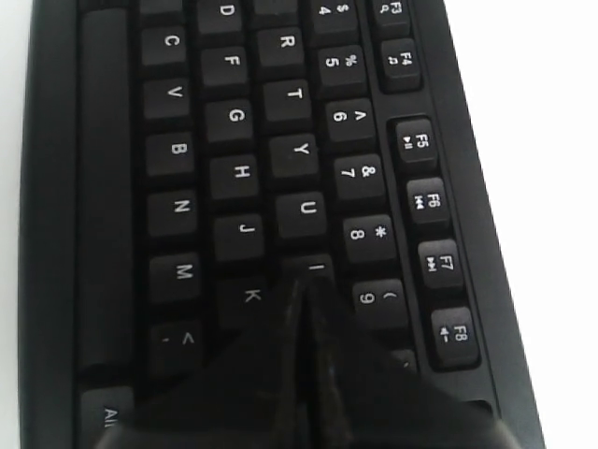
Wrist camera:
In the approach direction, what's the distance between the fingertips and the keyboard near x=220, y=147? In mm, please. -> 39 mm
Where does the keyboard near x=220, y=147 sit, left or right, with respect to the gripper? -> Left
